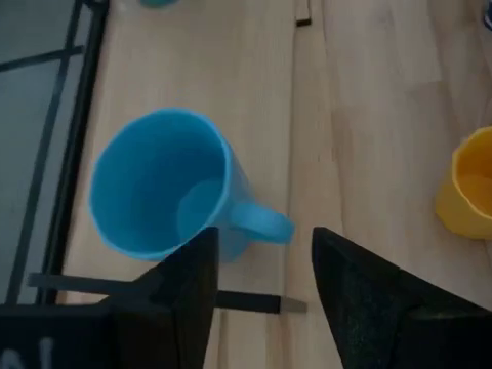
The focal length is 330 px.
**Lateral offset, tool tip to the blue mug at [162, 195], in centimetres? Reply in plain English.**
Measured left/right from the fingertips, the blue mug at [162, 195] sits 6.7 centimetres to the left.

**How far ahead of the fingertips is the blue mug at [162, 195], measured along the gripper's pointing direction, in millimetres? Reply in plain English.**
The remaining forward travel before the fingers are even with the blue mug at [162, 195] is 127 millimetres.

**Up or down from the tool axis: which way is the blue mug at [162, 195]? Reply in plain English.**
In gripper coordinates, the vertical direction toward the blue mug at [162, 195] is down.

